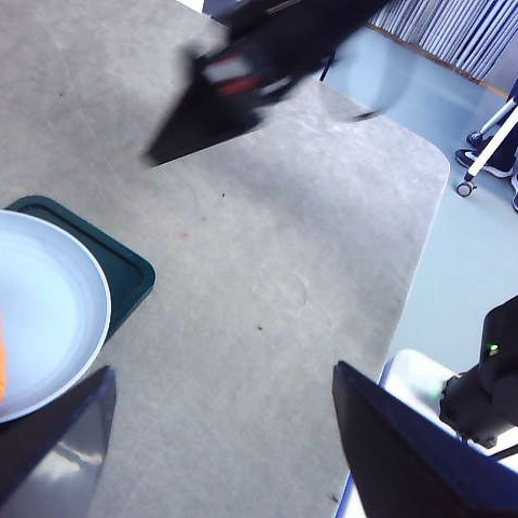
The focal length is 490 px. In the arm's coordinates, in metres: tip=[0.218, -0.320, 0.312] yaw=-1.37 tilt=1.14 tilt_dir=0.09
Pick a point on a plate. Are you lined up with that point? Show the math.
Plate: at (55, 281)
Where the gripper would land if lowered straight down: below the image
Error right in the image ≈ -0.101 m
Error up in the image ≈ 0.241 m
Image right, in the arm's axes = (cos(yaw), sin(yaw)) = (cos(-1.37), sin(-1.37)) = (0.199, -0.980)
Image up, in the arm's axes = (-sin(yaw), cos(yaw)) = (0.980, 0.199)
Move = error right * image right + error up * image up = -0.101 * (0.199, -0.980) + 0.241 * (0.980, 0.199) = (0.216, 0.147) m
Goal = tip + move = (0.218, -0.320) + (0.216, 0.147) = (0.434, -0.173) m
Length of the move = sqrt(0.216^2 + 0.147^2) = 0.261 m
Lined up (within 0.02 m)? 0.261 >= 0.02, so no
